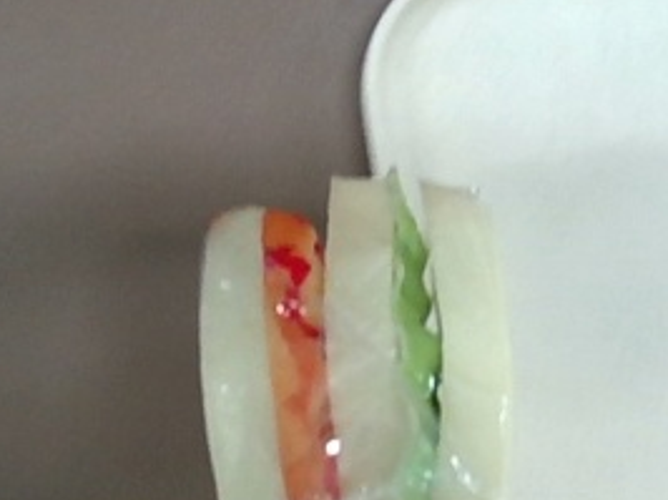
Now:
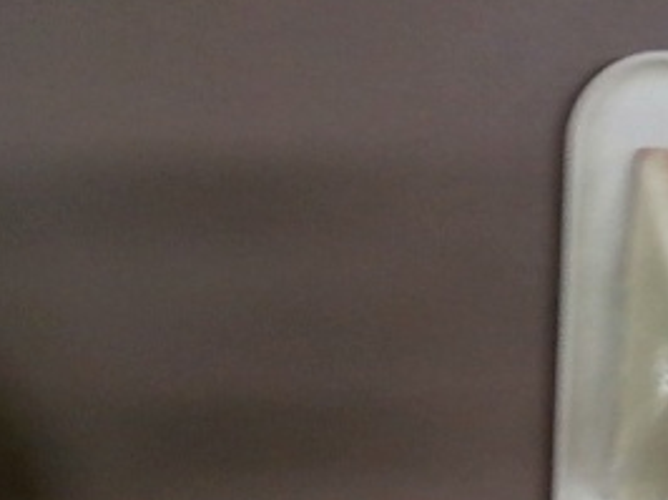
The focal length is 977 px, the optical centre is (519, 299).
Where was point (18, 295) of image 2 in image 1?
out of view
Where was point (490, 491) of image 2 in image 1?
out of view
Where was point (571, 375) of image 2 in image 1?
hidden
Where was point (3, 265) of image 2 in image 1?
out of view
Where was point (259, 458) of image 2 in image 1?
out of view
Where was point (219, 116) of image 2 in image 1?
out of view
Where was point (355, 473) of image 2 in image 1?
out of view
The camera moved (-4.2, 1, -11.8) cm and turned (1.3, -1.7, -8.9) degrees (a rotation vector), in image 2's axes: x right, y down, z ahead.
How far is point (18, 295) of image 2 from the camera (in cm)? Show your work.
Same point in image 1: out of view, so can't triangulate
Estimated depth ≈ 38.5 cm
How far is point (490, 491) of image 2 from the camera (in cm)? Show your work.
Same point in image 1: out of view, so can't triangulate
Estimated depth ≈ 40.9 cm
